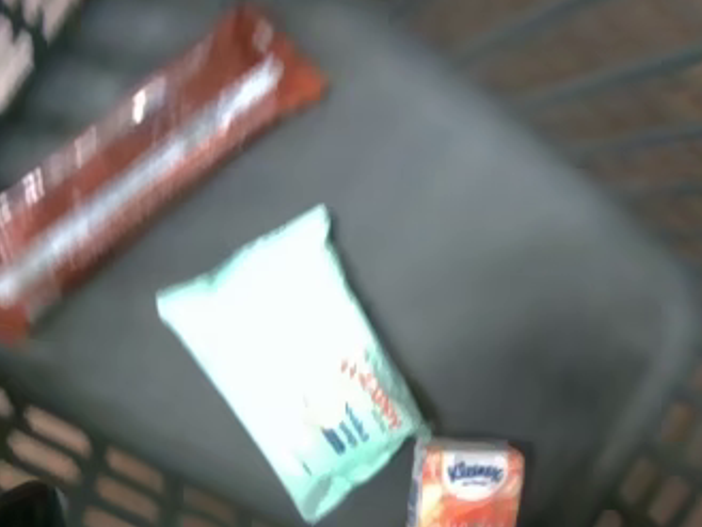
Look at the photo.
If the box drawn around the orange packet near 466,472 is expanded until it covers the pale green wipes pack near 267,321 too, which vertical edge of the box stays where it was, the right or left one?
a) left
b) right
Answer:
b)
Would pushing the pale green wipes pack near 267,321 away from the orange packet near 466,472 send it rightward in this image?
a) no
b) yes
Answer:
a)
